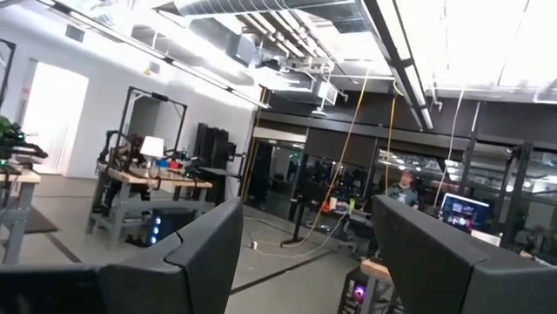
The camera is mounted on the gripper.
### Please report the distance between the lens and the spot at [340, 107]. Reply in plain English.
The estimated depth of the spot at [340, 107] from the camera is 18.6 ft.

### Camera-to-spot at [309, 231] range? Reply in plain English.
Along the camera's viewing axis, the spot at [309, 231] is 18.1 ft out.

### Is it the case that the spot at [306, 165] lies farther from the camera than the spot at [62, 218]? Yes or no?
Yes.

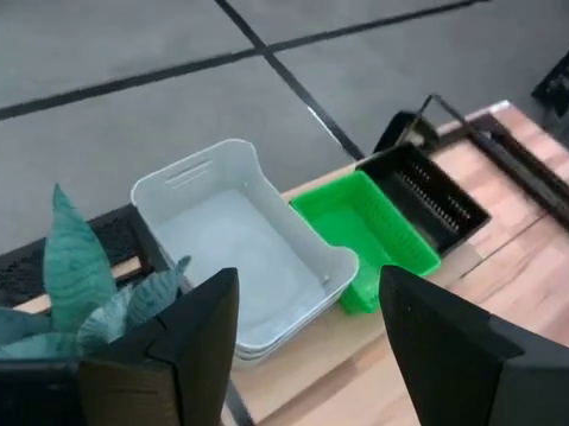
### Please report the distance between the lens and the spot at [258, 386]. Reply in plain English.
The estimated depth of the spot at [258, 386] from the camera is 1.3 ft.

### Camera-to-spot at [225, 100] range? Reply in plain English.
Along the camera's viewing axis, the spot at [225, 100] is 6.5 ft out.

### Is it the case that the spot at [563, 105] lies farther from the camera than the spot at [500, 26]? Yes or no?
No.

